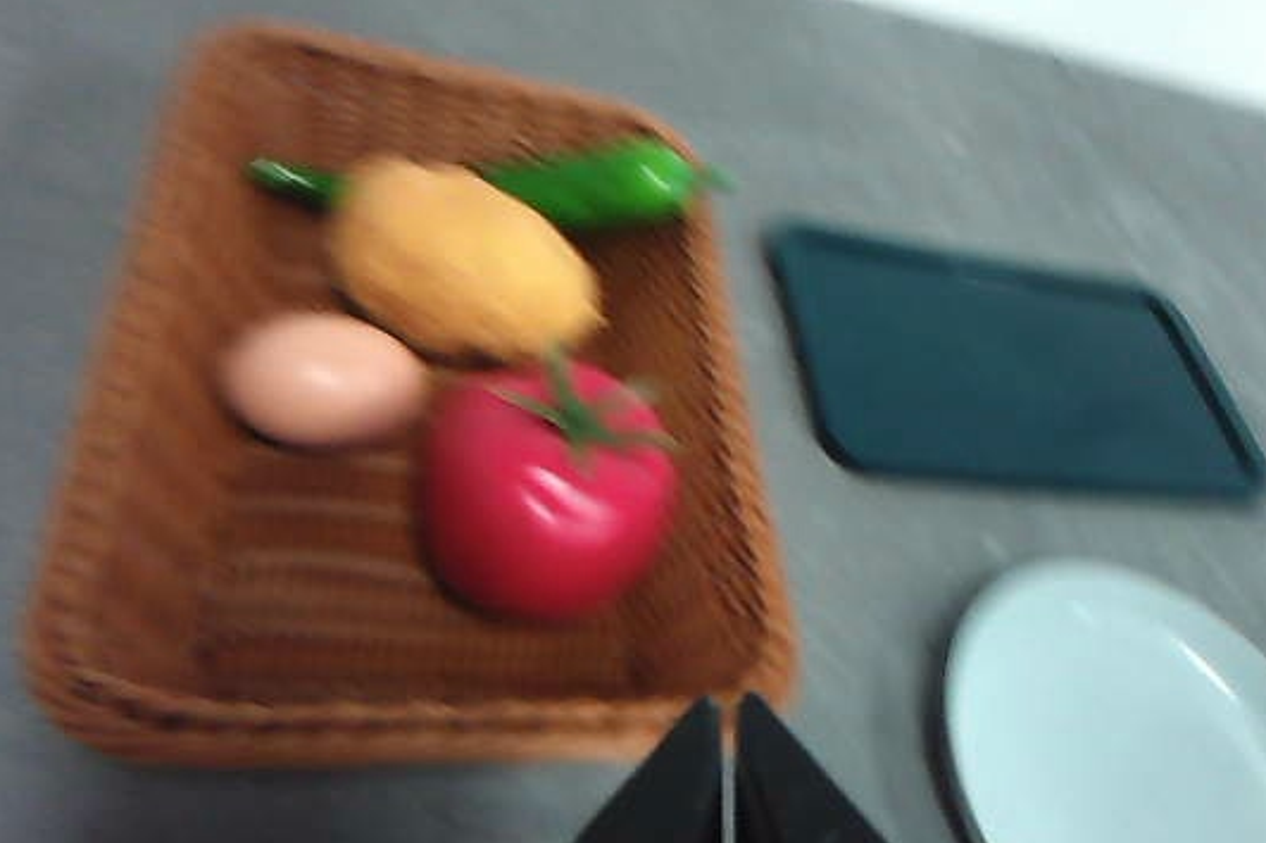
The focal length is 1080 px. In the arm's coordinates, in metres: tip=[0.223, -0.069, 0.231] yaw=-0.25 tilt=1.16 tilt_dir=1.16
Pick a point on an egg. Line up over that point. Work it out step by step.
Egg: pixel (320, 377)
Going straight down, the gripper lands: below the image
Gap right in the image ≈ -0.083 m
Gap up in the image ≈ 0.193 m
Image right, in the arm's axes = (cos(yaw), sin(yaw)) = (cos(-0.25), sin(-0.25)) = (0.969, -0.247)
Image up, in the arm's axes = (-sin(yaw), cos(yaw)) = (0.247, 0.969)
Move = gap right · image right + gap up · image up = -0.083 · (0.969, -0.247) + 0.193 · (0.247, 0.969) = (-0.033, 0.208) m
New position = tip + move = (0.223, -0.069) + (-0.033, 0.208) = (0.190, 0.139) m
Distance to move = √((-0.033)² + 0.208²) = 0.211 m
Lined up before moving (within 0.02 m)? 0.211 ≥ 0.02, so no
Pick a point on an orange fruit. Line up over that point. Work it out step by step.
Orange fruit: pixel (460, 260)
Going straight down, the gripper lands: below the image
Gap right in the image ≈ -0.051 m
Gap up in the image ≈ 0.242 m
Image right, in the arm's axes = (cos(yaw), sin(yaw)) = (cos(-0.25), sin(-0.25)) = (0.969, -0.247)
Image up, in the arm's axes = (-sin(yaw), cos(yaw)) = (0.247, 0.969)
Move = gap right · image right + gap up · image up = -0.051 · (0.969, -0.247) + 0.242 · (0.247, 0.969) = (0.010, 0.247) m
New position = tip + move = (0.223, -0.069) + (0.010, 0.247) = (0.233, 0.178) m
Distance to move = √(0.010² + 0.247²) = 0.247 m
Lined up before moving (within 0.02 m)? 0.247 ≥ 0.02, so no
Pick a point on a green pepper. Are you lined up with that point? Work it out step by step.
Green pepper: pixel (581, 182)
Going straight down, the gripper lands: below the image
Gap right in the image ≈ -0.016 m
Gap up in the image ≈ 0.311 m
Image right, in the arm's axes = (cos(yaw), sin(yaw)) = (cos(-0.25), sin(-0.25)) = (0.969, -0.247)
Image up, in the arm's axes = (-sin(yaw), cos(yaw)) = (0.247, 0.969)
Move = gap right · image right + gap up · image up = -0.016 · (0.969, -0.247) + 0.311 · (0.247, 0.969) = (0.061, 0.305) m
New position = tip + move = (0.223, -0.069) + (0.061, 0.305) = (0.284, 0.236) m
Distance to move = √(0.061² + 0.305²) = 0.311 m
Lined up (within 0.02 m)? 0.311 ≥ 0.02, so no
